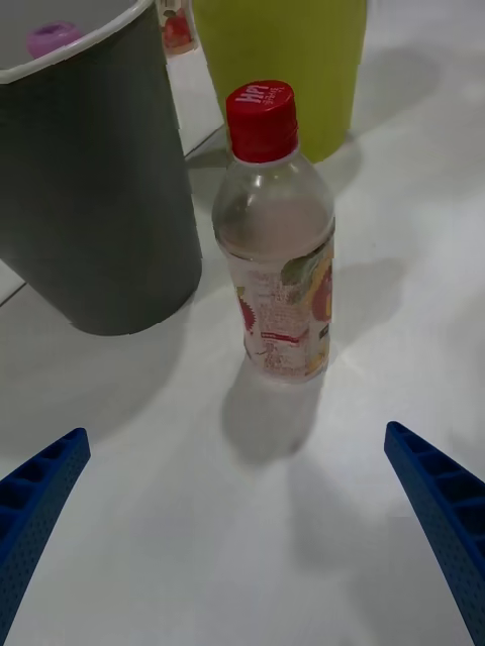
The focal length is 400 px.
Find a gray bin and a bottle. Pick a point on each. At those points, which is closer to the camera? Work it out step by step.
Gray bin: pixel (91, 201), depth ≈ 24.9 cm
Bottle: pixel (274, 242), depth ≈ 19.9 cm
Compare the depths: 19.9 < 24.9
Closer: bottle
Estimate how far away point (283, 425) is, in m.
0.299
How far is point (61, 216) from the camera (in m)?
0.249
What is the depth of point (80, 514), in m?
0.286
